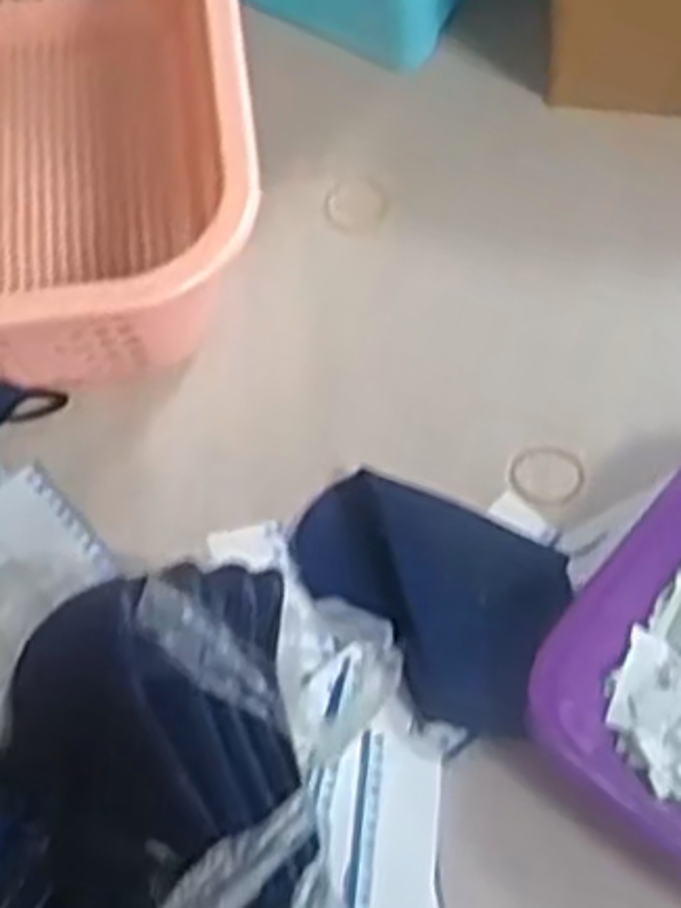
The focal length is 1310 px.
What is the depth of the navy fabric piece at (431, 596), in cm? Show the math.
Opposite edges: (288, 542), (549, 634)
True size ≈ 12.3 cm
Size in the image = √((549 − 288)² + (634 − 542)²) = 277 px
Distance = focal length × true size / size in the image = 1310 × 12.3 / 277 = 58.2 cm
